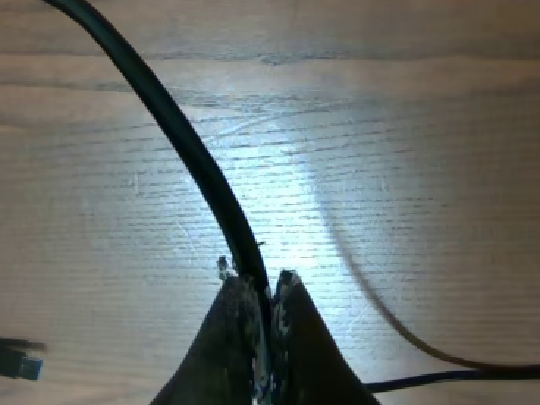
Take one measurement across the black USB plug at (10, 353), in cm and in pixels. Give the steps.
Physical size ≈ 2.2 cm
Edges: (5, 376), (14, 340)
Apparent size = sqrt((14 - 5)^2 + (376 - 340)^2) = 37 px
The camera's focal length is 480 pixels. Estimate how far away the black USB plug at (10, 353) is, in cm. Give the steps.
Depth = focal length * physical size / apparent size = 480 * 2.2 / 37 = 28.5 cm
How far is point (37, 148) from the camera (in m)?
0.22
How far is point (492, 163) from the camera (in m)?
0.20
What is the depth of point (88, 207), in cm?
23.4
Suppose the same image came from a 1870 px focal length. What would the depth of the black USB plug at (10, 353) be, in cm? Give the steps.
Depth = focal length * physical size / apparent size = 1870 * 2.2 / 37 = 111.2 cm
